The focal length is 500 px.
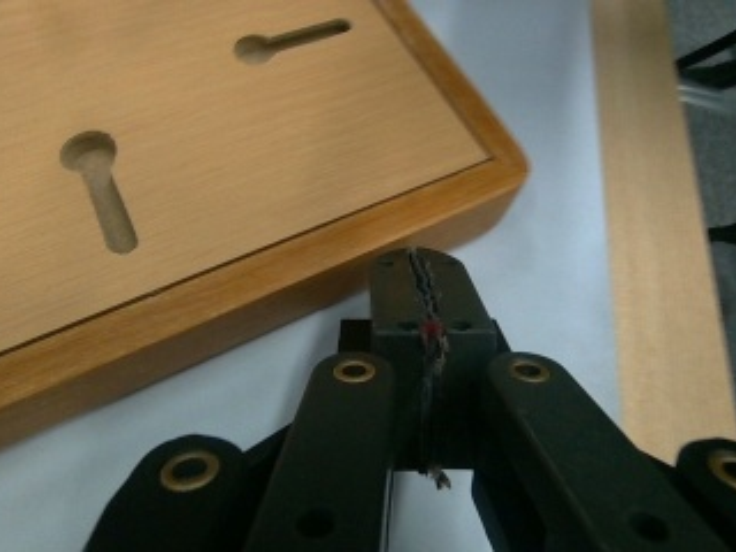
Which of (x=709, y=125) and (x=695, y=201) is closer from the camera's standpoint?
(x=695, y=201)

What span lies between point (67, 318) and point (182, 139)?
4.4 cm

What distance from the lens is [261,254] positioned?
0.099 metres

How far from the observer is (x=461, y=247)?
12.7 centimetres

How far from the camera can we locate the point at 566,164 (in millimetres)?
143

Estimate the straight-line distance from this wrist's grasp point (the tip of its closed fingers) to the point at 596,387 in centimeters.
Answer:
4.7

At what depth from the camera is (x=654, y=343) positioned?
5.63 inches

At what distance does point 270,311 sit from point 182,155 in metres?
0.039

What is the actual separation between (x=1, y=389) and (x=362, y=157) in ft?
0.264

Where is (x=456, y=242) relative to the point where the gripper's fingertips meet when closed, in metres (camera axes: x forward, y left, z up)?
(0.009, -0.013, 0.016)

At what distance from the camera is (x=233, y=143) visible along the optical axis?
10.9 centimetres

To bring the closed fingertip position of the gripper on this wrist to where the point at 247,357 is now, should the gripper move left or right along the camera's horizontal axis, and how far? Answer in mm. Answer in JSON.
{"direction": "left", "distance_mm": 36}

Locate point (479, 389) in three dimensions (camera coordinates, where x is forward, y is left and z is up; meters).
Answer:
(0.076, -0.017, -0.017)

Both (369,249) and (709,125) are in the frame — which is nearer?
(369,249)

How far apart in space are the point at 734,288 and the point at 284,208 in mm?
206

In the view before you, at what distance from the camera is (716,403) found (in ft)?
0.450

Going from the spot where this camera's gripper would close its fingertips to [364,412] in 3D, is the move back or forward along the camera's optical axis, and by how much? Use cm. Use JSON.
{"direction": "back", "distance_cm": 5.2}

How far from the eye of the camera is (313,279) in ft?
0.328

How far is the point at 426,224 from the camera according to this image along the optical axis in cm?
9.7

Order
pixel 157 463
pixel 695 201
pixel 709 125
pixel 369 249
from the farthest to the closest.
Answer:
pixel 709 125 → pixel 695 201 → pixel 369 249 → pixel 157 463

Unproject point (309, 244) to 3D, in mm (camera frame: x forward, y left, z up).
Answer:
(101, 12, 6)

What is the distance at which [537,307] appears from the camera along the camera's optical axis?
122 millimetres

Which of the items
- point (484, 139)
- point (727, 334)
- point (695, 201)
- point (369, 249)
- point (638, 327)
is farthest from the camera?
point (727, 334)

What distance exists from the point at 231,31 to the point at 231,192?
0.049 m

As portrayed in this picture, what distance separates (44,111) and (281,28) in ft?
0.191

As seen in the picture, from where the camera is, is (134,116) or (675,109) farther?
(675,109)

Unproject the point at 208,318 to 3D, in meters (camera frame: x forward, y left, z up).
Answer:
(0.092, 0.030, -0.008)
